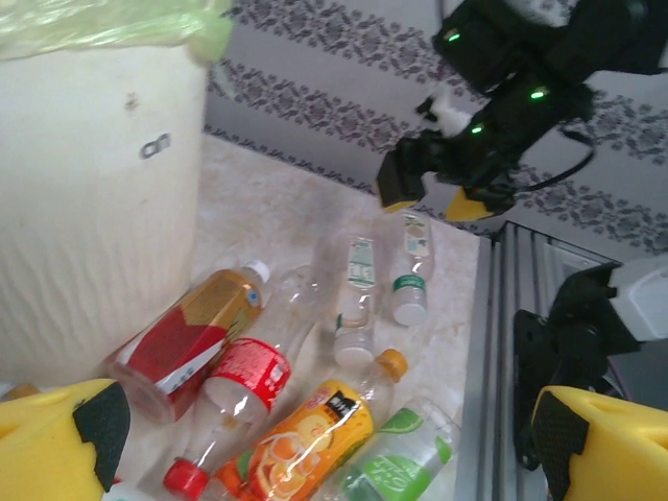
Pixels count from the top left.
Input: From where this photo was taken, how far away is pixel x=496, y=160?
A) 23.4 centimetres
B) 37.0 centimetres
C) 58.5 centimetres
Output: B
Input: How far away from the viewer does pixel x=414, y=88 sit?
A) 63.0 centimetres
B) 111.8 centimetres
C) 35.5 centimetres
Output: A
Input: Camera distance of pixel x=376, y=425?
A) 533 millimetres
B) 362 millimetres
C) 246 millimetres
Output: B
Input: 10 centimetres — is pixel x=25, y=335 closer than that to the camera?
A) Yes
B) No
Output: B
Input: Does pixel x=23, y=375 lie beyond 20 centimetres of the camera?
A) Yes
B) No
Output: A
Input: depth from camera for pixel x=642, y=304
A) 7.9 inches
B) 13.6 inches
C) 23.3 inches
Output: B
